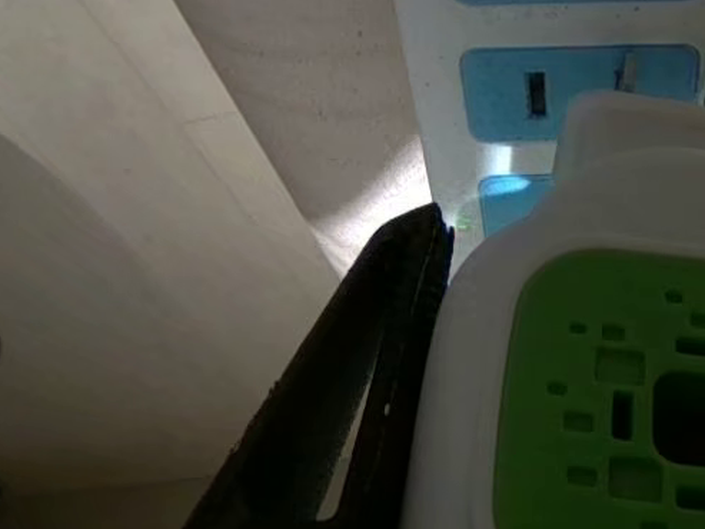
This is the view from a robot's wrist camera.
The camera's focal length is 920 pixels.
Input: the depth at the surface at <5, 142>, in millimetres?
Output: Approximately 1419 mm.
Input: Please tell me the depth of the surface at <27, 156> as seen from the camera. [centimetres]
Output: Approximately 143.6 cm.
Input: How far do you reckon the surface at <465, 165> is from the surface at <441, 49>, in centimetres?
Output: Approximately 2.0 cm.
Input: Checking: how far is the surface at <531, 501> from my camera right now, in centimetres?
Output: Approximately 7.9 cm.
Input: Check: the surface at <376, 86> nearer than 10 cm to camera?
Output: No.
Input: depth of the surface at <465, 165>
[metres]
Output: Approximately 0.154 m.
